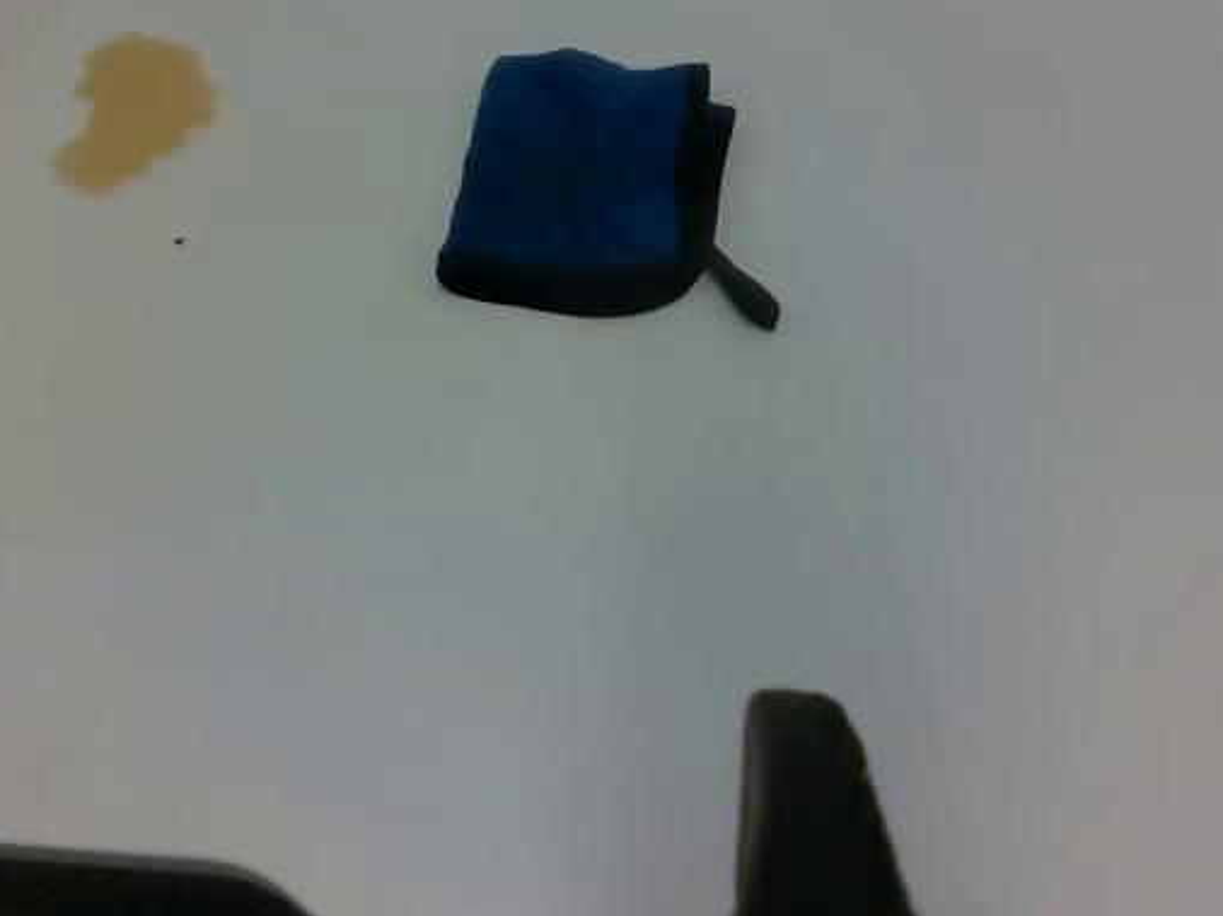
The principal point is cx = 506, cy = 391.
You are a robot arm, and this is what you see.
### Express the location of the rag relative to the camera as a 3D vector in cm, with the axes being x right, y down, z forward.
3.0, -8.2, 58.5

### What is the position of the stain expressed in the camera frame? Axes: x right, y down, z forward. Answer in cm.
-16.0, -12.2, 63.6

